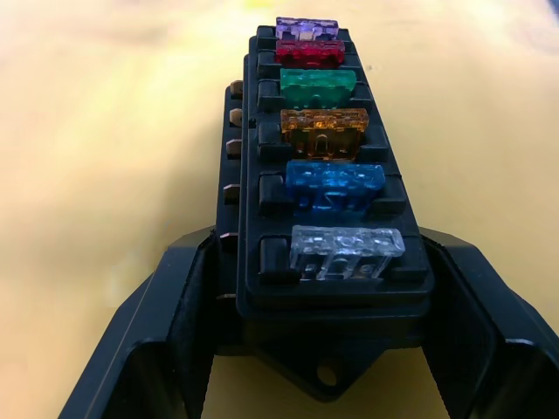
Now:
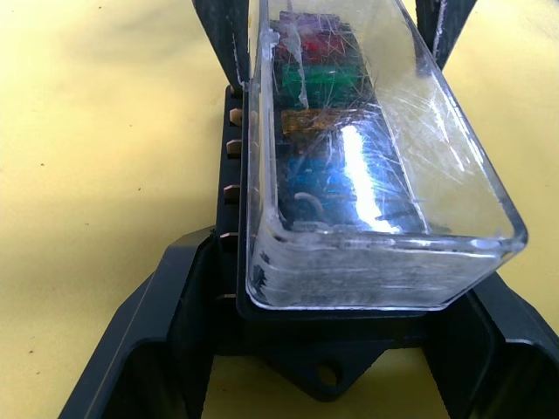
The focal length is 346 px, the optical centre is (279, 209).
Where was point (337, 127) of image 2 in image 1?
moved
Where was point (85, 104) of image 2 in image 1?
[82, 67]
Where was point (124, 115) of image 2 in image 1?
[114, 80]
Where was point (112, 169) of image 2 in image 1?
[95, 126]
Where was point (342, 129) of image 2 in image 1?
moved
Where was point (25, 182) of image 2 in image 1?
[20, 128]
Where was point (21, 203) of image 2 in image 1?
[14, 146]
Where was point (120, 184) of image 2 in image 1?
[99, 139]
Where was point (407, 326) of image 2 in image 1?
on the gripper
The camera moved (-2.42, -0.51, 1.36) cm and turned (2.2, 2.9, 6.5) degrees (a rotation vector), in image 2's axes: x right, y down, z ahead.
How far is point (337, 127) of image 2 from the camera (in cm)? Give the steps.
In image 1: it moved, so can't triangulate
Depth ≈ 7.4 cm
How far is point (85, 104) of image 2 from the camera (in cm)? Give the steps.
In image 1: (82, 67)
Lens distortion: small
Corrected for the turn = (82, 67) rotated by (-2.2, -2.9, -6.5) degrees = (47, 102)
Disparity in x = 47 − 85 = -38 px
Pixels from centre = 47 − 279 = -232 px
Depth = (focal length × move right − pixels from centre × move ahead) / disparity = (346 × (-2.42) − (-232) × 1.36) / (-38) = (-837.32 − (-315.52)) / (-38) = -521.8 / (-38) = 13.7 cm
